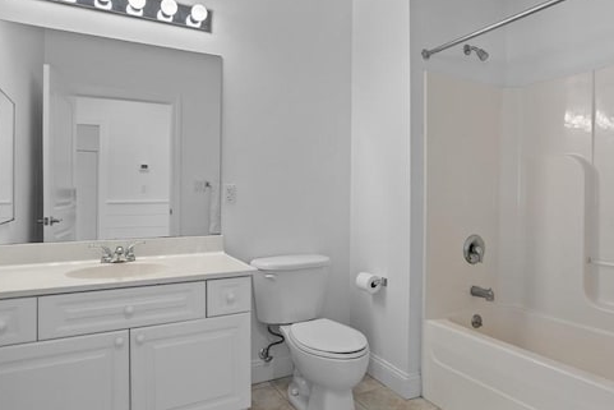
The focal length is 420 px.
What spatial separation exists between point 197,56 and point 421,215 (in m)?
1.51

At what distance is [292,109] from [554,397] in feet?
6.38

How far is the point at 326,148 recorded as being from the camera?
8.76ft

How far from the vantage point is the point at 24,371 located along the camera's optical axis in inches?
58.4

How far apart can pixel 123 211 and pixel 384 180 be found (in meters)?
1.45

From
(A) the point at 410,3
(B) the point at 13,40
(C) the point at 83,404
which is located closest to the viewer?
(C) the point at 83,404

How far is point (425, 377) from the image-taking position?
228 centimetres

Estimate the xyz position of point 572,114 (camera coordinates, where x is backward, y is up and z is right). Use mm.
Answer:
(-2345, 515, 1507)

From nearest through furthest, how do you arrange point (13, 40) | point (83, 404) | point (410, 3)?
1. point (83, 404)
2. point (13, 40)
3. point (410, 3)

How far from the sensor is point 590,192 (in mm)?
2269

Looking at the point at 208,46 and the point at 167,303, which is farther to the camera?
the point at 208,46

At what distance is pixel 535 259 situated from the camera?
2.52 m

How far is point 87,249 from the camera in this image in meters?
2.04

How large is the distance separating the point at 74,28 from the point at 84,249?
1.07 meters

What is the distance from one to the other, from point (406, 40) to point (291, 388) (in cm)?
203

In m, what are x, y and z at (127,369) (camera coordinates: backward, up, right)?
(-1.64, -0.65, -0.71)

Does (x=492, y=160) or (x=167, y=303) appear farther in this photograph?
(x=492, y=160)

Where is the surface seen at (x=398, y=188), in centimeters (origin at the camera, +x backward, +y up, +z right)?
(-235, 10, 52)

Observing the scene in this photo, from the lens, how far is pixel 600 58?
2.23m

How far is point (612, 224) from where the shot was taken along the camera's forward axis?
2182 millimetres

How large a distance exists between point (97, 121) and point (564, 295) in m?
2.68

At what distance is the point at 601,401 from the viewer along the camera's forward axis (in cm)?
150

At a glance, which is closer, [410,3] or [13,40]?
[13,40]
